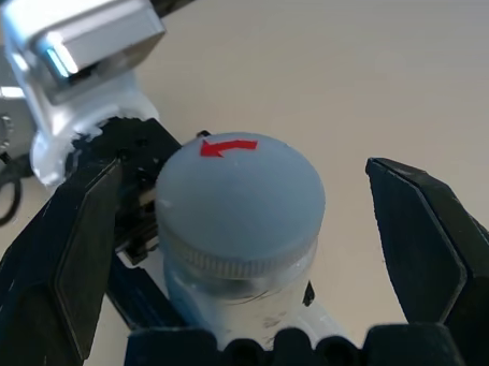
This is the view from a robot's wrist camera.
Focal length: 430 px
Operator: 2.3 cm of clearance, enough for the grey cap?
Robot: no
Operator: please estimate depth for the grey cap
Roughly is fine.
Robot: 13 cm
